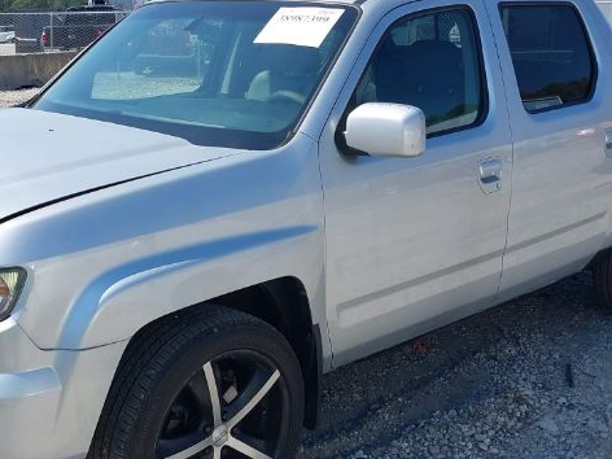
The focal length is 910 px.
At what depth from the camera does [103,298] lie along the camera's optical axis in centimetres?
265

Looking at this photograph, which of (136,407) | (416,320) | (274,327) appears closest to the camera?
(136,407)

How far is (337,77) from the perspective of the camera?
346 centimetres

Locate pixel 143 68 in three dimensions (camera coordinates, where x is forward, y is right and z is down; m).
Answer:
(4.10, -0.74, -0.73)

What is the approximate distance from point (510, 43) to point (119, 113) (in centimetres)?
185

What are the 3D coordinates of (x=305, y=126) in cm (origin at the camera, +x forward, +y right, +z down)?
(332, 0, -38)

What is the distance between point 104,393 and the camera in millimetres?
2712

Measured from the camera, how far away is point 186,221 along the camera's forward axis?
289 centimetres

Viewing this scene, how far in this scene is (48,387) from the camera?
2.57 meters

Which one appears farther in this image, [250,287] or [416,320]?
[416,320]

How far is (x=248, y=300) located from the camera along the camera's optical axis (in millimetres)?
3366

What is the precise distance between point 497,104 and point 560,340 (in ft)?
5.68

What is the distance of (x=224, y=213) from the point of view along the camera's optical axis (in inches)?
118

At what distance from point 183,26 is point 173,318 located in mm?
1733

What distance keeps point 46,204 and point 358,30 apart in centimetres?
151

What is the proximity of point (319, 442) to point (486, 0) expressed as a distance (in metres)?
2.14

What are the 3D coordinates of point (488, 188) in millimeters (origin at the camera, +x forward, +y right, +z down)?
(3965, 780, -175)

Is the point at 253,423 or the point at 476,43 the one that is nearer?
the point at 253,423

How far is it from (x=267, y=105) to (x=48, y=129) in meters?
0.89

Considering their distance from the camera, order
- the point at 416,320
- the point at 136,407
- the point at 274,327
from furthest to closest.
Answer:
the point at 416,320 → the point at 274,327 → the point at 136,407

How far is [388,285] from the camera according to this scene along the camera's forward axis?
364cm

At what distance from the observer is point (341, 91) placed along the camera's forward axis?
343 cm
